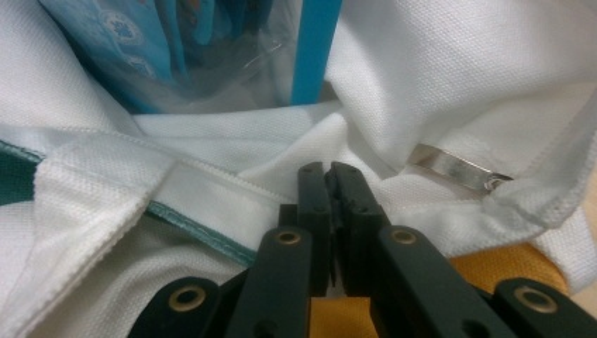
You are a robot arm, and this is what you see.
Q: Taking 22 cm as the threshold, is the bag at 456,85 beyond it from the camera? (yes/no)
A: No
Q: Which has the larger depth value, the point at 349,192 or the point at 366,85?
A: The point at 366,85
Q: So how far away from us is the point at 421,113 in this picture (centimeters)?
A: 10.5 cm
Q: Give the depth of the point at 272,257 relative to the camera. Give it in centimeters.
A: 6.8 cm
